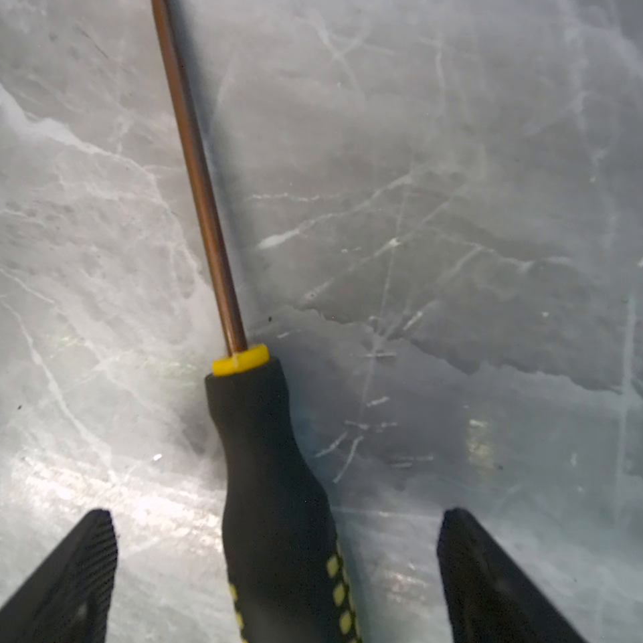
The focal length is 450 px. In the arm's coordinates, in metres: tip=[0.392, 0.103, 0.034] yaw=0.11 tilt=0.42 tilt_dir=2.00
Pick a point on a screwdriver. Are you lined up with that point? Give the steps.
Screwdriver: pixel (288, 577)
Spot straight below the gripper: (281, 533)
Gap right in the picture ≈ 0.002 m
Gap up in the picture ≈ -0.007 m
Picture right, in the arm's axes = (cos(yaw), sin(yaw)) = (cos(0.11), sin(0.11)) = (0.994, 0.110)
Picture up, in the arm's axes = (-sin(yaw), cos(yaw)) = (-0.110, 0.994)
Move = gap right × picture right + gap up × picture up = 0.002 × (0.994, 0.110) + (-0.007) × (-0.110, 0.994) = (0.003, -0.007) m
Goal = tip + move = (0.392, 0.103) + (0.003, -0.007) = (0.395, 0.096) m
Length of the move = √(0.003² + (-0.007)²) = 0.008 m
Lined up (within 0.02 m)? 0.008 < 0.02, so yes
